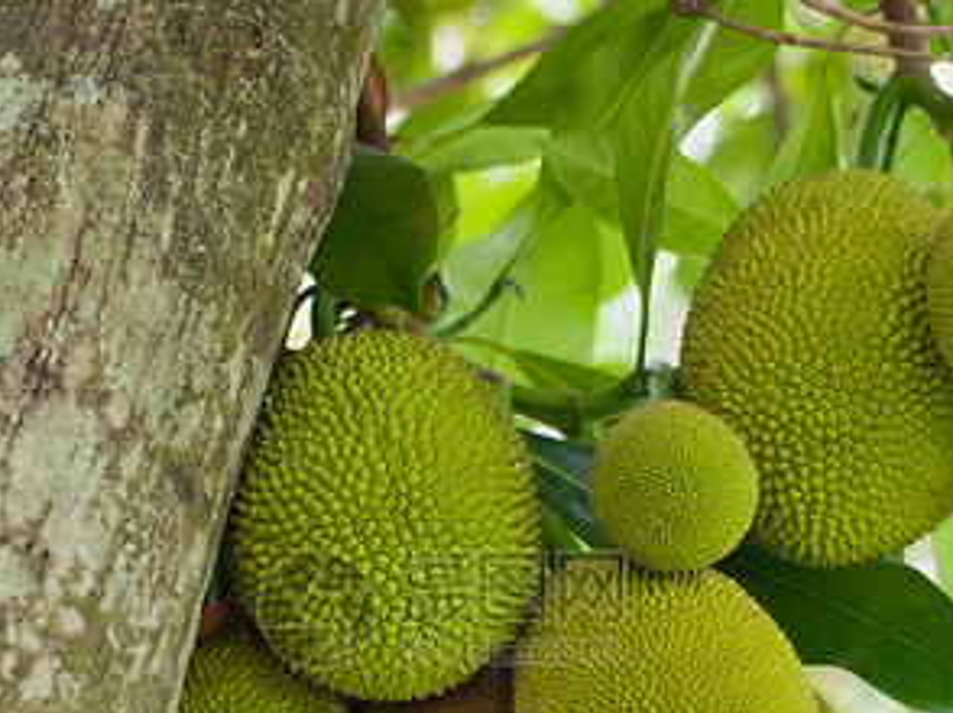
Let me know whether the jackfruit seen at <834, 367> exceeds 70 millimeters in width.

Yes

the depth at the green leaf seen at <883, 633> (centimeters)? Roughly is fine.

170 centimeters

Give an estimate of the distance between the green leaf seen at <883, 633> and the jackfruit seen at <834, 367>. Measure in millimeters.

196 millimeters

